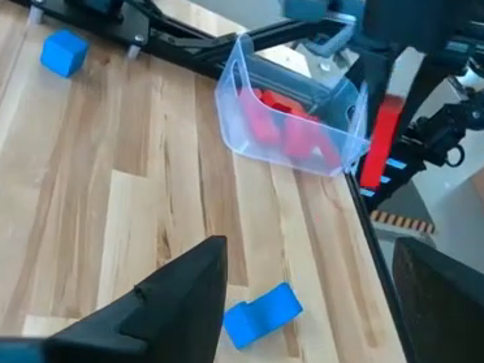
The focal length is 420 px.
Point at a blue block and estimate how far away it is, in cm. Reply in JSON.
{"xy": [255, 318], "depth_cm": 34.4}
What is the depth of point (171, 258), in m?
0.363
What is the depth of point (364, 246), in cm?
52.4
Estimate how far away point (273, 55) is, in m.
0.701
